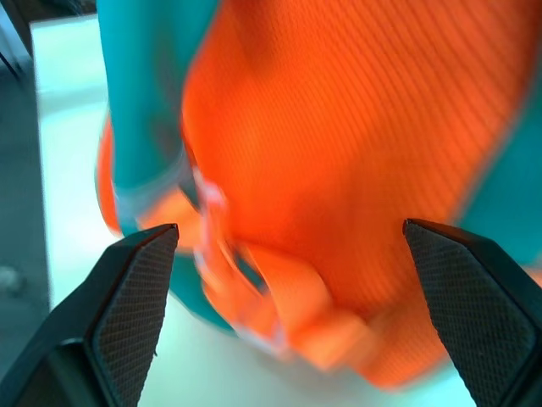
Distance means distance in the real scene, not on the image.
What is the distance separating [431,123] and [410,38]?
2.1cm

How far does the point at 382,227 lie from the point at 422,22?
57mm

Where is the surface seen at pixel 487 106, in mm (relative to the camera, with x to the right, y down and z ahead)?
(52, -23, 78)

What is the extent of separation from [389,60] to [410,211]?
4.2 centimetres

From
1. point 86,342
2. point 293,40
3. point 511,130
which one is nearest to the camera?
point 86,342

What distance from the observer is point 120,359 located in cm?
6.4

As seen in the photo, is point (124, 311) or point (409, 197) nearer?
point (124, 311)

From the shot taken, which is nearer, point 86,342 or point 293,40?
point 86,342

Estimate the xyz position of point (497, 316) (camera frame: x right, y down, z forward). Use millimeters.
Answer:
(45, 22, 65)

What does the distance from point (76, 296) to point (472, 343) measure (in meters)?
0.083

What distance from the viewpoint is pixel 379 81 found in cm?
9.0

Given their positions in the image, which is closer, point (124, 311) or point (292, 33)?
point (124, 311)

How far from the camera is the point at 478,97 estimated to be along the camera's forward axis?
0.256ft

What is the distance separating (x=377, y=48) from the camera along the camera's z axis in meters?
0.087

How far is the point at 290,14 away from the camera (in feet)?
0.340

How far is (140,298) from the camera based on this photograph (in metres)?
0.073

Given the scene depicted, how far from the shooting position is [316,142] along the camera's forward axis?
0.376 ft

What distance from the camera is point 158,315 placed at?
3.37 inches

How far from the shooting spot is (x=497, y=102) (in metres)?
0.077

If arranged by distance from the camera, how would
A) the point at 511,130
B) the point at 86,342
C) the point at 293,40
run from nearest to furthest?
the point at 86,342
the point at 511,130
the point at 293,40

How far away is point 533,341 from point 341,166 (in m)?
0.068

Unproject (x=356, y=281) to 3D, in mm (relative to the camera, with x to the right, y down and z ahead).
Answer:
(32, 27, 117)
